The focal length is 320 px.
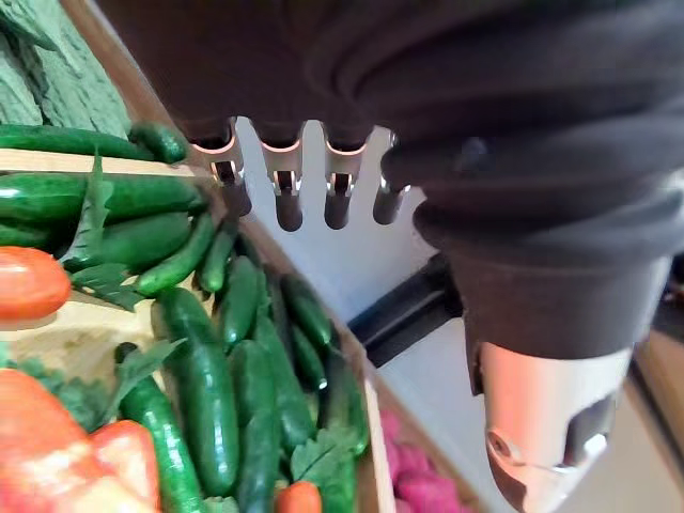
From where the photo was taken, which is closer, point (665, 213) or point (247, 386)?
point (665, 213)

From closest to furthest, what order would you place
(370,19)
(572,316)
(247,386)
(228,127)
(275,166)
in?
(370,19)
(572,316)
(228,127)
(275,166)
(247,386)

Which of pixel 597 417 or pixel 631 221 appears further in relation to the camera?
pixel 597 417

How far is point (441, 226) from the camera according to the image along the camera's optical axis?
2.90 inches

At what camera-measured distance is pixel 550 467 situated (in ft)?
0.382

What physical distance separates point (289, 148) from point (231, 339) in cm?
29.2

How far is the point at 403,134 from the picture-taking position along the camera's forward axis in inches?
2.66

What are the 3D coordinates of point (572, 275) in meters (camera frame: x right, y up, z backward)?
(0.043, -0.001, -0.063)

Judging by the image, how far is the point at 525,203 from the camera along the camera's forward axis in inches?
2.38

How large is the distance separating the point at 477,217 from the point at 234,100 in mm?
67

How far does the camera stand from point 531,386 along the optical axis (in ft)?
0.325

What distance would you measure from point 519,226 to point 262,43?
6.1 centimetres

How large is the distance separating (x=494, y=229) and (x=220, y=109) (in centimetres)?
7.6

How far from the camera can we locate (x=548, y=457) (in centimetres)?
11.4

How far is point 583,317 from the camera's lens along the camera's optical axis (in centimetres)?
7.4

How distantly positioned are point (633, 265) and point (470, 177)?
0.113 feet

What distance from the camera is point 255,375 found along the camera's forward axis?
36.0 centimetres

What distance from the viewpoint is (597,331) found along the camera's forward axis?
0.252 ft

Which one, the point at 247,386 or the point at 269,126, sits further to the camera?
the point at 247,386

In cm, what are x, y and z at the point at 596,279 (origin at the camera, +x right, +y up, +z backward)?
(4.8, -0.2, -6.3)

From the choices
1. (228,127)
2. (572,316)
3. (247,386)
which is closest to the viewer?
(572,316)

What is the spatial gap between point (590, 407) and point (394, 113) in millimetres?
101

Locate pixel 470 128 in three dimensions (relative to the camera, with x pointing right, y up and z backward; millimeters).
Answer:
(21, 24, -57)
